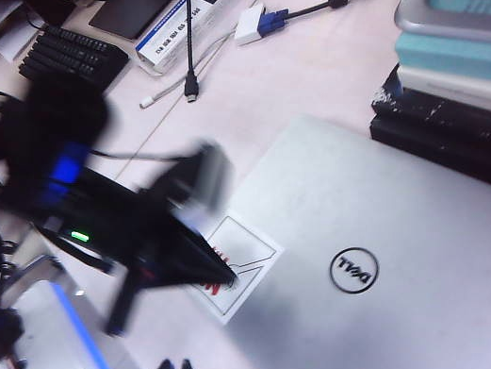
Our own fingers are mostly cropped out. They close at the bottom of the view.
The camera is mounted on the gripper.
In a straight line, how far is the lid at x=403, y=287 from the fingertips?
a) 10.2 centimetres
b) 20.2 centimetres
c) 14.3 centimetres
d) 28.6 centimetres
d
